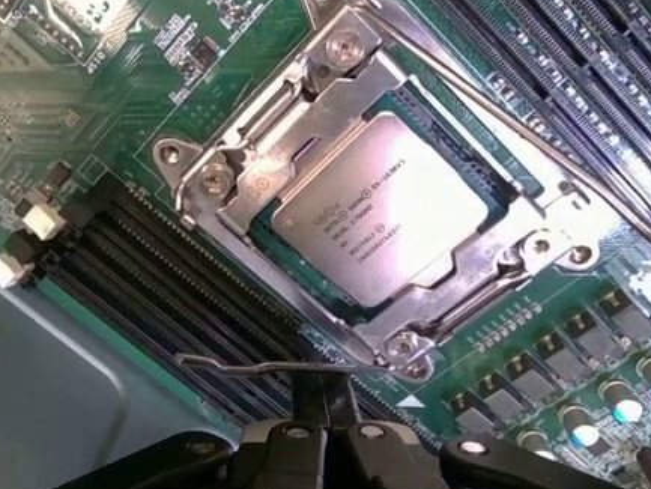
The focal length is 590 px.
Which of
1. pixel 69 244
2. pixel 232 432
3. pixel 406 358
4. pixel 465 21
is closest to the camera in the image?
pixel 465 21

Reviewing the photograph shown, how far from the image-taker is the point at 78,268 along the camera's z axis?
0.540 feet

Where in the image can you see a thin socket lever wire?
[245,370]

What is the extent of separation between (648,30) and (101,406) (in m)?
0.169

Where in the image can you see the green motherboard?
(95, 20)

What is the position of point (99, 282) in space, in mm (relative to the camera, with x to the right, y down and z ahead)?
(-65, 11, 167)

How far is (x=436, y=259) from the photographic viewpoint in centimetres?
15.6

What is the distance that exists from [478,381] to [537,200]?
61 millimetres

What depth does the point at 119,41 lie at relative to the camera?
139 mm

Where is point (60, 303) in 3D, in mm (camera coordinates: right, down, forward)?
(-80, 18, 174)

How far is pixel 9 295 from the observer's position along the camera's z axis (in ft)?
0.549

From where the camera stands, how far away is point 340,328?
0.562 ft

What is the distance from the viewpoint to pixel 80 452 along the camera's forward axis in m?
0.155

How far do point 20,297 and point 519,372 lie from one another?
0.481 ft

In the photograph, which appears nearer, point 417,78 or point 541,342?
point 417,78

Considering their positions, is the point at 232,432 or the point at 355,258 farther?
the point at 232,432

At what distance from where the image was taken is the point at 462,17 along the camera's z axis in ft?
0.424

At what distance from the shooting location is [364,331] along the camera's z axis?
0.558 feet

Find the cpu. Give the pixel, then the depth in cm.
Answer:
(387, 212), 15.0 cm

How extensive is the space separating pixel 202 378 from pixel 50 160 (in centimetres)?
7.9
